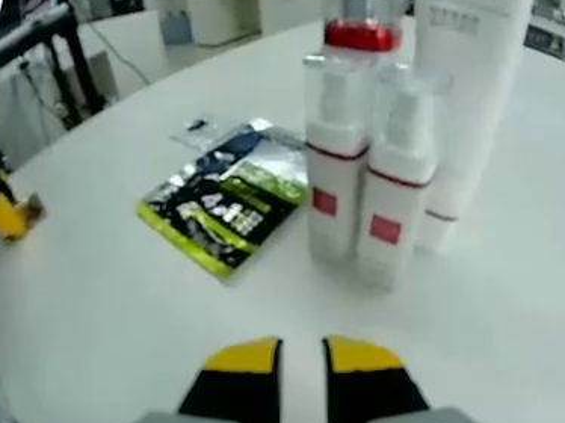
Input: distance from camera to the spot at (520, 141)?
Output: 287 millimeters.
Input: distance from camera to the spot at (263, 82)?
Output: 436 millimeters.
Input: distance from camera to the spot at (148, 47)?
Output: 1768 millimeters.
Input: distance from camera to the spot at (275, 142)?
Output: 305 millimeters.
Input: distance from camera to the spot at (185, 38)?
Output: 3321 millimeters.
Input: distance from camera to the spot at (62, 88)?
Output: 1231 millimeters.
